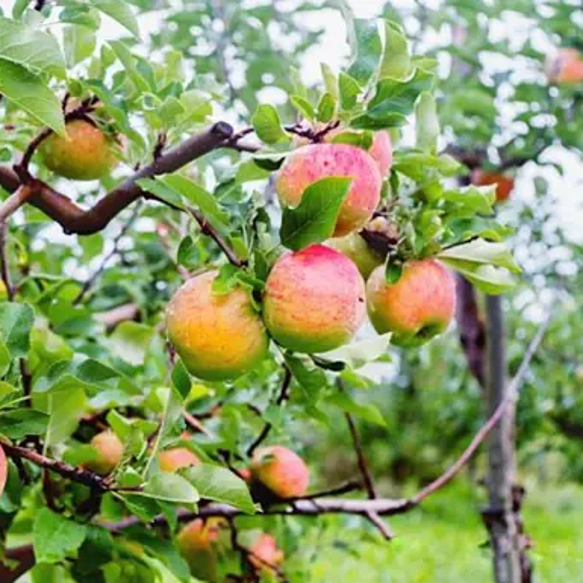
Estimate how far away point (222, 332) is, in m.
0.795
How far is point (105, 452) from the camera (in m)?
1.096
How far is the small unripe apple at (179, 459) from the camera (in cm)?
119.6
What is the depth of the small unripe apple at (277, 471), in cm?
122.2
